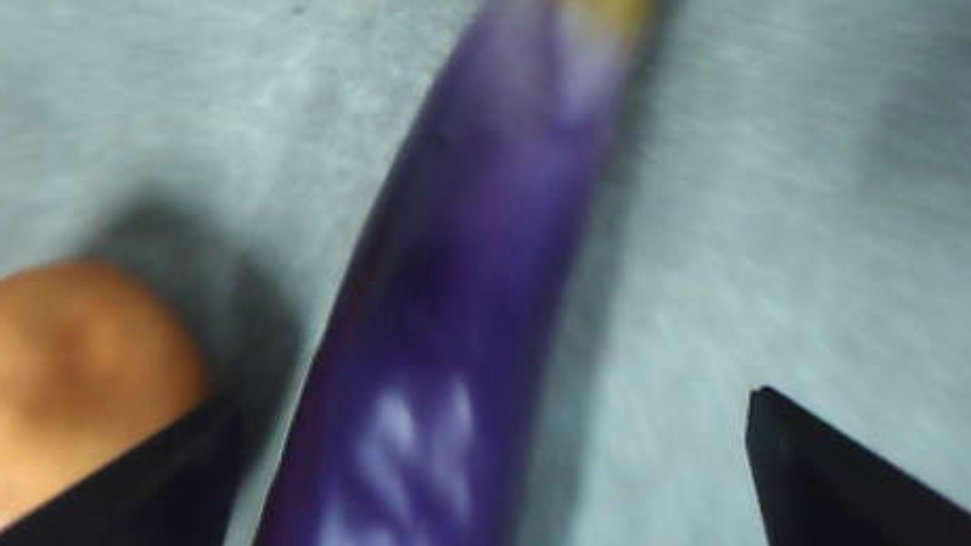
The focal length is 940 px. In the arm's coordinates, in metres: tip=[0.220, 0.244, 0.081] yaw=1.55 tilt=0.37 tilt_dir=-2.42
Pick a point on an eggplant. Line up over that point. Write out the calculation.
Eggplant: at (467, 326)
Where the gripper would land: (540, 367)
Error right in the picture ≈ -0.010 m
Error up in the picture ≈ 0.008 m
Picture right, in the arm's axes = (cos(yaw), sin(yaw)) = (cos(1.55), sin(1.55)) = (0.021, 1.000)
Picture up, in the arm's axes = (-sin(yaw), cos(yaw)) = (-1.000, 0.021)
Move = error right * picture right + error up * picture up = -0.010 * (0.021, 1.000) + 0.008 * (-1.000, 0.021) = (-0.008, -0.010) m
Goal = tip + move = (0.220, 0.244) + (-0.008, -0.010) = (0.212, 0.234) m
Distance to move = sqrt((-0.008)^2 + (-0.010)^2) = 0.013 m
Already lined up (within 0.02 m)? 0.013 < 0.02, so yes
